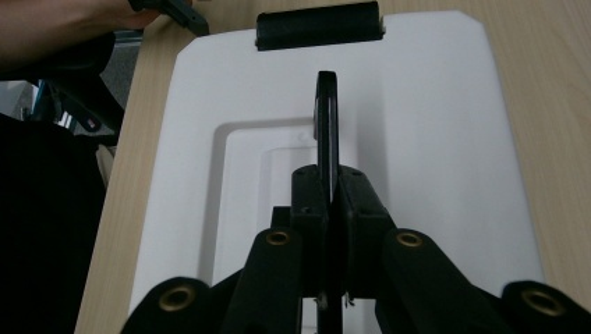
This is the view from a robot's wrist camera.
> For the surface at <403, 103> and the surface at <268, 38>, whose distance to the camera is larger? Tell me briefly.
The surface at <268, 38>.
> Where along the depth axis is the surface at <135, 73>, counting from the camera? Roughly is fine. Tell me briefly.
Depth: 391 mm.
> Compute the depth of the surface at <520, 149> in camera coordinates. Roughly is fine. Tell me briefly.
Depth: 282 mm.
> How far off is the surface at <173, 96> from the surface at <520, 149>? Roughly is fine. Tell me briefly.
Looks like 303 mm.
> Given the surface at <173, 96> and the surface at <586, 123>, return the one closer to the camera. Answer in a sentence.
That would be the surface at <173, 96>.
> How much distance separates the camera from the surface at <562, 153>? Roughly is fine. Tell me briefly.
About 275 mm from the camera.
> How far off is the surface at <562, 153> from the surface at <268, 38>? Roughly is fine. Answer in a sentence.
It's about 288 mm.
